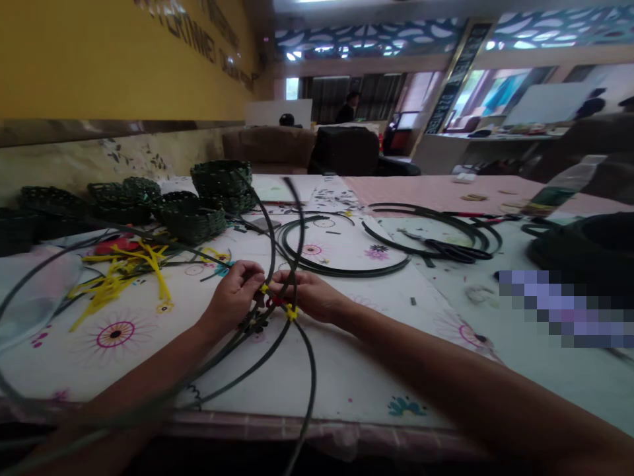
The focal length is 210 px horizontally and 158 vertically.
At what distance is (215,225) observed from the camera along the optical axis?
0.490 meters

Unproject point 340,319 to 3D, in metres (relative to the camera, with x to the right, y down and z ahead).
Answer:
(0.028, 0.141, 0.280)

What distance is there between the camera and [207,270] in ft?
1.330

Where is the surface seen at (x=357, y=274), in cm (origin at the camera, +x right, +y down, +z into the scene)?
(7.8, 10.1, 45.5)

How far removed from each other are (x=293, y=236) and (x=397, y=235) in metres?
0.291

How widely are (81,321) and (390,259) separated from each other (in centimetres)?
62.2

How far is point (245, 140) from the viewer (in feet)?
4.980

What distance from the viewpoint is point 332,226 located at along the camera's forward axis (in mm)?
645

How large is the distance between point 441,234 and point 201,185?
71.4 cm

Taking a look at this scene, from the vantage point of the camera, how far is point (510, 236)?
69.0cm

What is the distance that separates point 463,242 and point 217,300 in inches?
25.25

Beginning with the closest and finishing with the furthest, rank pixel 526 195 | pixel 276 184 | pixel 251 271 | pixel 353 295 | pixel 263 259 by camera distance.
pixel 251 271 → pixel 353 295 → pixel 263 259 → pixel 276 184 → pixel 526 195

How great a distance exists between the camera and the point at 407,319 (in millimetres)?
364

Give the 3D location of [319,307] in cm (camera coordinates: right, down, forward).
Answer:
(0.1, 12.4, 28.2)

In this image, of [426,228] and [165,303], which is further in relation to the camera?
[426,228]

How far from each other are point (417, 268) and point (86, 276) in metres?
0.721

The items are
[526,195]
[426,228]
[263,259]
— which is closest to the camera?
[263,259]

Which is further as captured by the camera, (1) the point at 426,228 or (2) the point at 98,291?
(1) the point at 426,228

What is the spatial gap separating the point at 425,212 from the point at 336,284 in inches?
21.73

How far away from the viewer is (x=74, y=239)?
1.408ft

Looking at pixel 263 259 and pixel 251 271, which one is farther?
pixel 263 259

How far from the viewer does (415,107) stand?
17.345 ft

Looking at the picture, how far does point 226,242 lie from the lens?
51.3 cm
